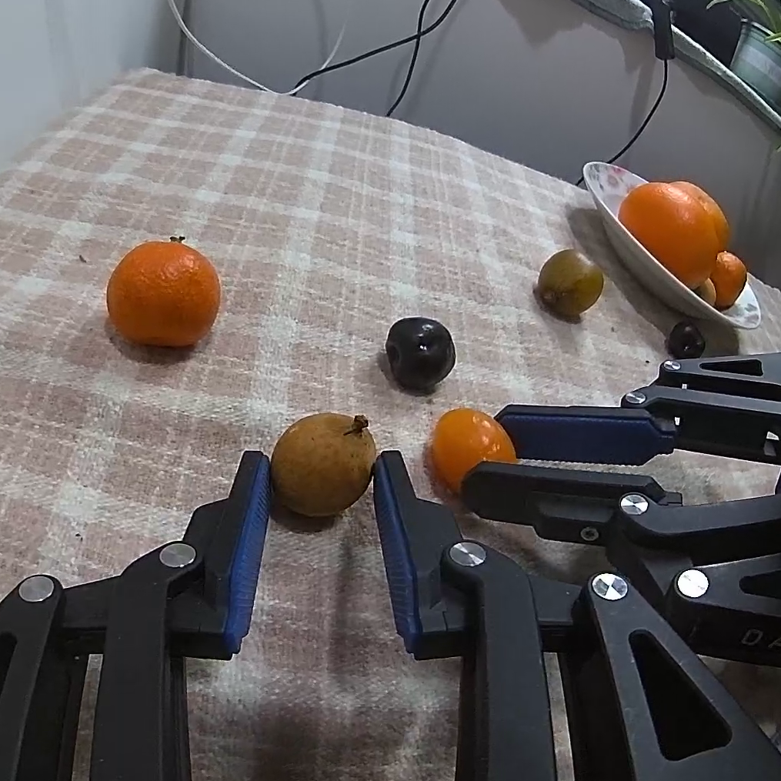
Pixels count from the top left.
From the viewpoint of this photo, the white bowl at 654,272 is 9 inches away.
From the viewpoint of this photo, the mandarin at 162,292 is 5 inches away.
From the viewpoint of this photo, the brown round fruit at 323,462 is 4 inches away.
From the viewpoint of this photo, the green-brown fruit at 571,281 is 8 inches away.
From the viewpoint of this photo, the plaid cloth at 254,178 is 9 inches away.
From the viewpoint of this photo, the dark plum at 418,352 is 6 inches away.
